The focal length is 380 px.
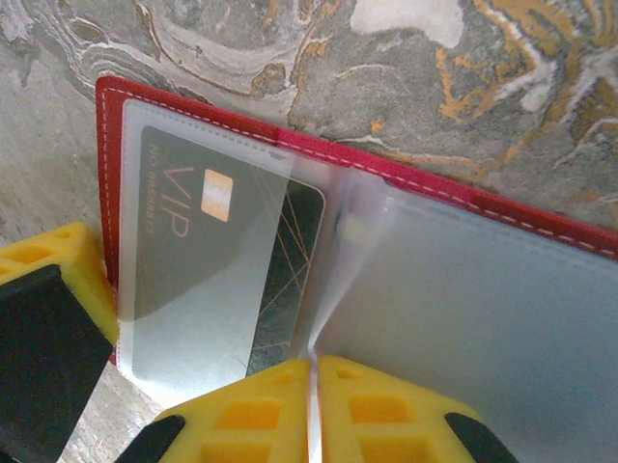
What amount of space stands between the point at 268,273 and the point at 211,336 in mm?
33

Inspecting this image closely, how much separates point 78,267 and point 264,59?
0.247ft

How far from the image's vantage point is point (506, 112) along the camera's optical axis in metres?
0.07

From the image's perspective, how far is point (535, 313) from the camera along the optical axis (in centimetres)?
7.0

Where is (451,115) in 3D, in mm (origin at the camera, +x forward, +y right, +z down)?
(70, 26, -22)

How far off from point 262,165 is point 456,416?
0.06m

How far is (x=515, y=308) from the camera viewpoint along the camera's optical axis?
0.234ft

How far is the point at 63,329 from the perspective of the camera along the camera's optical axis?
0.10 meters

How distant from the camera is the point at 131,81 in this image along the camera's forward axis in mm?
105

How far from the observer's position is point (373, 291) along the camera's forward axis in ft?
0.28

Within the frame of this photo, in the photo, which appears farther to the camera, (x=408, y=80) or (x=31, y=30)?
(x=31, y=30)

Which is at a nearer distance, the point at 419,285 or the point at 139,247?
the point at 419,285

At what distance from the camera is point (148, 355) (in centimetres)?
13.3

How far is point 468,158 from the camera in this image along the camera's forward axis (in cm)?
7.0

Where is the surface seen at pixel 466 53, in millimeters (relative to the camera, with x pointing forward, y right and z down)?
(66, 28, -32)

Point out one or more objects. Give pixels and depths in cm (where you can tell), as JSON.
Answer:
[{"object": "dark card", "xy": [182, 241], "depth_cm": 10.8}, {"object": "clear pocket", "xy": [223, 317]}, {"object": "wallet", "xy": [193, 119], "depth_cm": 9.6}]

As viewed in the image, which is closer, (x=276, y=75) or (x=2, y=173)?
(x=276, y=75)

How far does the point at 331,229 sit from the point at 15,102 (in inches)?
5.21
